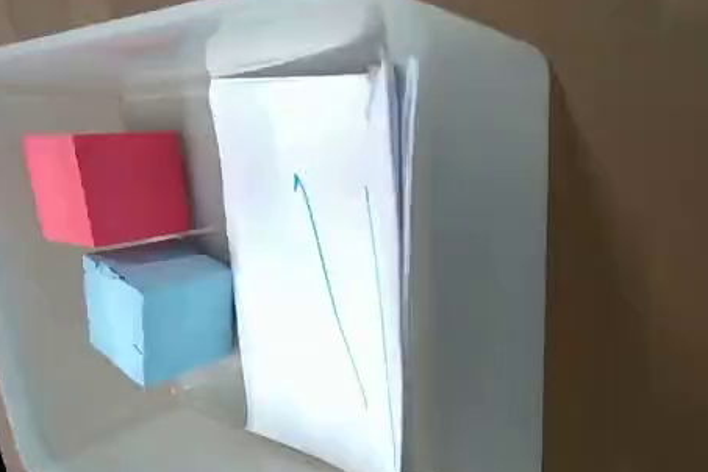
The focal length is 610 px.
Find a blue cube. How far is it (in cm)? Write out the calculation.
Position in the image: (160, 311)
Endpoints: (89, 324), (234, 301)
Apparent span = √((234 - 89)² + (324 - 301)²) = 147 px
Actual span ≈ 8.5 cm
Distance from the camera = focal length · actual span / apparent span = 610 · 8.5 / 147 = 35.3 cm
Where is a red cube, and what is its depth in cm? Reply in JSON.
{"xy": [110, 185], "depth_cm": 33.1}
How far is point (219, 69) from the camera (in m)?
0.30
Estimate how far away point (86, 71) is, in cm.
28.9
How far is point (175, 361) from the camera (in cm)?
35.1
